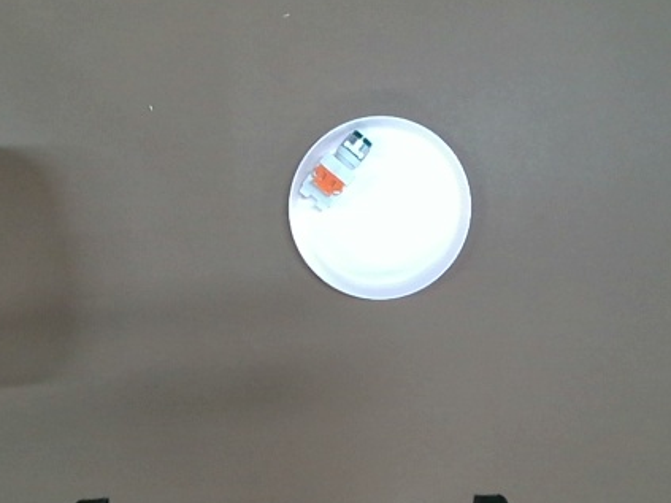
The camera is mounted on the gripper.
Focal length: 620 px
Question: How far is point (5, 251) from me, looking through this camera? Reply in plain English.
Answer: Depth: 0.658 meters.

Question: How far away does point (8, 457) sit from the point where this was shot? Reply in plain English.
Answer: The camera is 0.675 meters from point (8, 457).

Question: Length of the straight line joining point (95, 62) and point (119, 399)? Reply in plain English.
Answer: approx 0.358 meters

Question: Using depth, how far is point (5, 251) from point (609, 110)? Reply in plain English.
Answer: approx 0.651 meters

